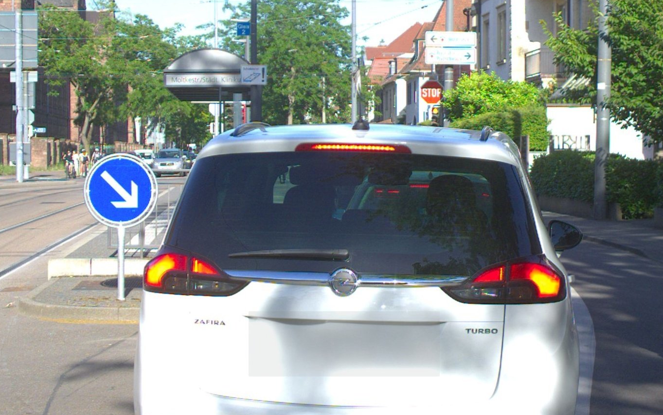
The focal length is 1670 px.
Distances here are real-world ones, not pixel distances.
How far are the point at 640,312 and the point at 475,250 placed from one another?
10343 millimetres

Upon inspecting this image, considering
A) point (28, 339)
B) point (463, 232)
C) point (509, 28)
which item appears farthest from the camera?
point (509, 28)

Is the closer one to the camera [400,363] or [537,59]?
[400,363]

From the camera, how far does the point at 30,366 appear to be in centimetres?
1166

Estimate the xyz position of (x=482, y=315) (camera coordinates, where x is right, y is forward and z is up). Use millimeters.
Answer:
(565, 6237, -402)

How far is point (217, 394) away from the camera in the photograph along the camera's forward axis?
20.9 ft

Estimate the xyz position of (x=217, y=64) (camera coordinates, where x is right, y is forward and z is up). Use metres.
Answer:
(-2.16, 31.38, 2.69)

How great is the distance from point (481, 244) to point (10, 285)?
12.9m

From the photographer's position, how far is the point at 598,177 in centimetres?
3664

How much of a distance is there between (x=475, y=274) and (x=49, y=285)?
1253 cm

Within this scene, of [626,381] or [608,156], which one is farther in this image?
[608,156]

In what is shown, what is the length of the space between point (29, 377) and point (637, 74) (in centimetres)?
2539

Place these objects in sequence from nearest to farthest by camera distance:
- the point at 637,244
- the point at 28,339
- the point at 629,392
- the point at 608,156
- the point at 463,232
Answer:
the point at 463,232 < the point at 629,392 < the point at 28,339 < the point at 637,244 < the point at 608,156

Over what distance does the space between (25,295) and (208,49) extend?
1483 centimetres

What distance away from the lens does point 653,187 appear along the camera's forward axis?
34.1 metres

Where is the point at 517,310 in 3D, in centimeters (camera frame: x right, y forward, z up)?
(70, 626, -38)

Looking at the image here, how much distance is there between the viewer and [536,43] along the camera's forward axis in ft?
219

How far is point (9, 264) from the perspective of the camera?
2184cm

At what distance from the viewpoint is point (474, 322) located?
6.19 metres

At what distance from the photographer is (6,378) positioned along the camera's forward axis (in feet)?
36.5

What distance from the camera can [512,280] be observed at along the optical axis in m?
6.24

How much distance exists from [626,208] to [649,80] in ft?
8.87

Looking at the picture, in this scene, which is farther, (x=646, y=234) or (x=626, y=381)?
(x=646, y=234)
